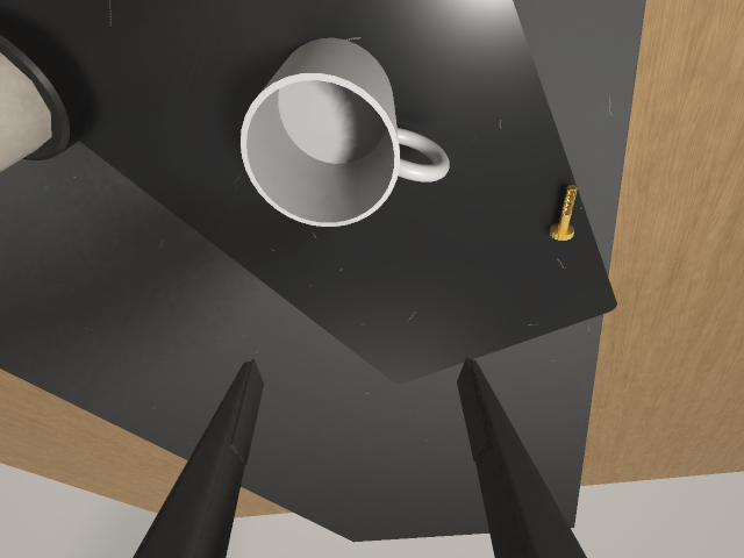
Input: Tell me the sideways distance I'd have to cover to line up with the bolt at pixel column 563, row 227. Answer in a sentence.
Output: To line the gripper up with the bolt at pixel column 563, row 227, it needs to move 6.8 in to the right.
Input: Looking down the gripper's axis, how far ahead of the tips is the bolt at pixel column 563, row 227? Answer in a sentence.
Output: Depth-wise, along the approach, the bolt at pixel column 563, row 227 lies in front of the fingers by 7.0 in.
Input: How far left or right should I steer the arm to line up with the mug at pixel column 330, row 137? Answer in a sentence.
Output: To line the gripper up with the mug at pixel column 330, row 137, it needs to move 0.9 in to the left.
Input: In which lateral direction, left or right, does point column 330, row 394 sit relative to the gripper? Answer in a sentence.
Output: To grasp point column 330, row 394, the jaws have to slide left.
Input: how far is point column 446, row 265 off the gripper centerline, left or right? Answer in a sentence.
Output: With respect to the gripper tips, the lateral displacement of point column 446, row 265 is 3.3 in to the right.
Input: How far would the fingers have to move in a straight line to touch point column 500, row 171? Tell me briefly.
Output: Point column 500, row 171 lies roughly 8.9 in from the fingertips.
